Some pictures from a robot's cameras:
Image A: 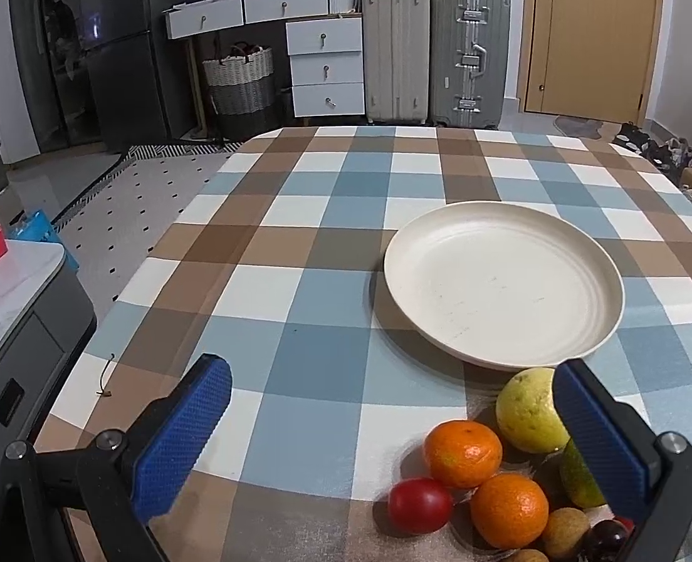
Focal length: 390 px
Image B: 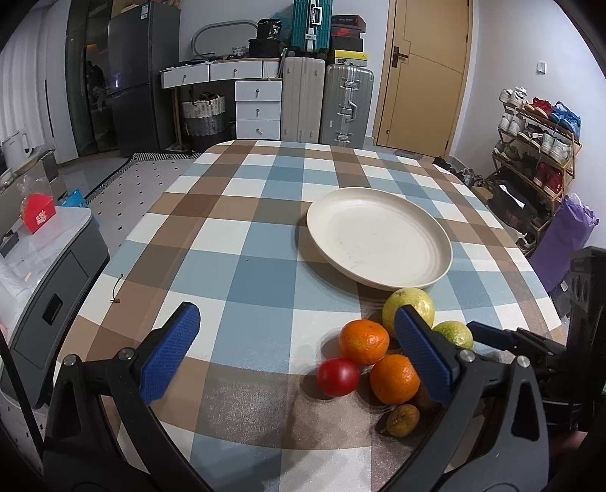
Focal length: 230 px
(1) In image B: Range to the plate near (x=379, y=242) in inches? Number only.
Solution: 11.5
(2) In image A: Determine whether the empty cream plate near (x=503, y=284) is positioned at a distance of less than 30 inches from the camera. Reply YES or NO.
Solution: YES
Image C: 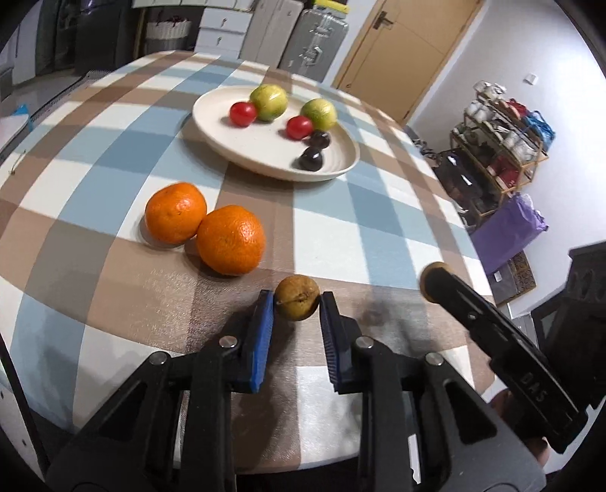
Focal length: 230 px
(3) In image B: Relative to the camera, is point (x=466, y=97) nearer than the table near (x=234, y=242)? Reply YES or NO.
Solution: NO
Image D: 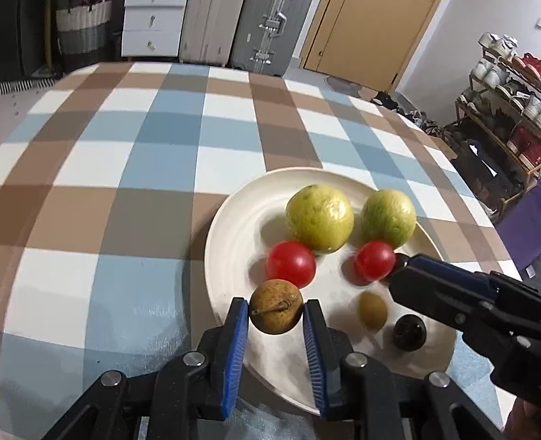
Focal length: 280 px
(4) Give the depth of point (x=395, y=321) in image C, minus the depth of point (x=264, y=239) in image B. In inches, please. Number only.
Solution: -4.6
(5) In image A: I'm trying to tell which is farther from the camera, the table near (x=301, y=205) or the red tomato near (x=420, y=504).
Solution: table
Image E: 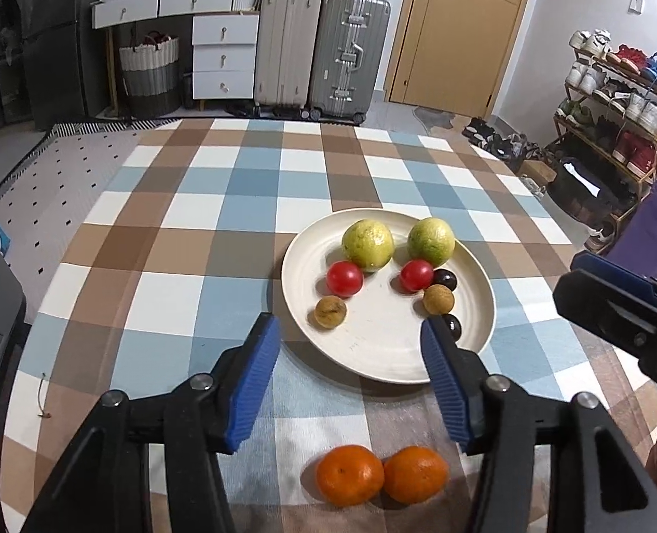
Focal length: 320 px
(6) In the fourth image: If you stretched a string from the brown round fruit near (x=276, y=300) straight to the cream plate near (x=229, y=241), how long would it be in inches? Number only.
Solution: 2.8
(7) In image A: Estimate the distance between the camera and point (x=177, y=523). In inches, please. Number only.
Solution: 7.0
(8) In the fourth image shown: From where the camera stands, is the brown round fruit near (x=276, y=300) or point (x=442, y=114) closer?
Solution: brown round fruit near (x=276, y=300)
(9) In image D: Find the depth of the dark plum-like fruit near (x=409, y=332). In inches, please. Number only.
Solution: 6.2
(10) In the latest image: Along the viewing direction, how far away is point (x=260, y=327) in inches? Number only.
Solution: 4.5
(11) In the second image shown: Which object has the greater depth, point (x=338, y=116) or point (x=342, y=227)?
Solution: point (x=338, y=116)
